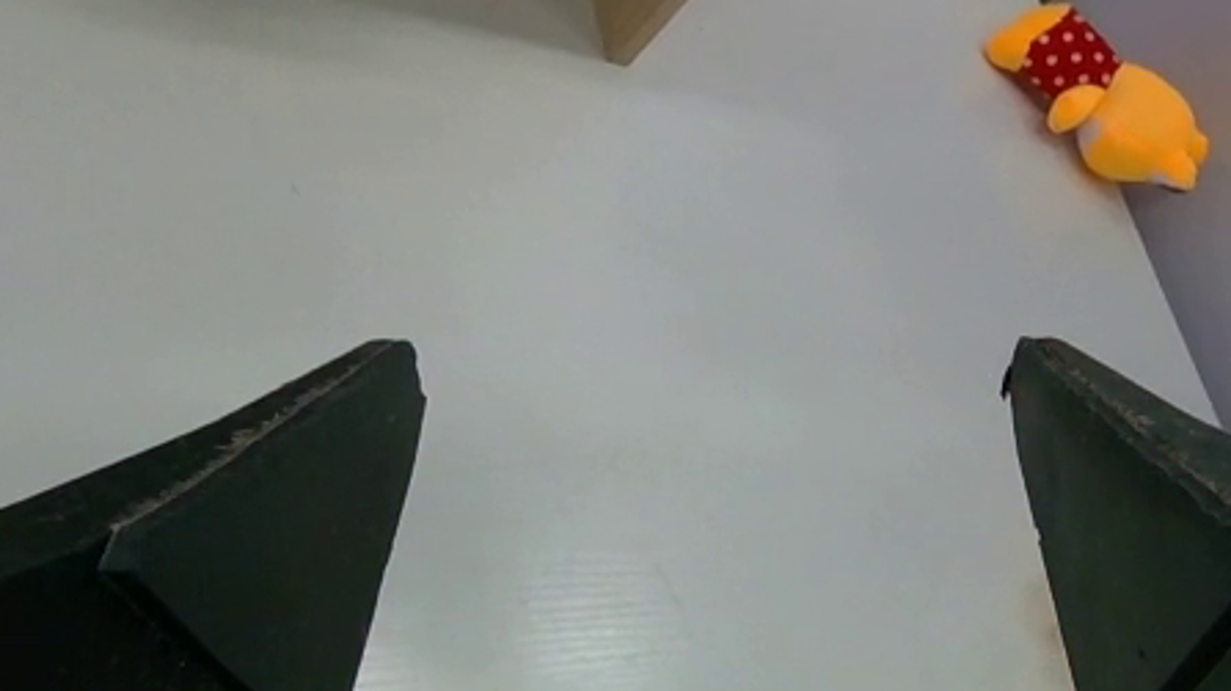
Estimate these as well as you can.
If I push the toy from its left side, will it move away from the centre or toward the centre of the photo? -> away from the centre
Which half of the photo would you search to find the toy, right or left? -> right
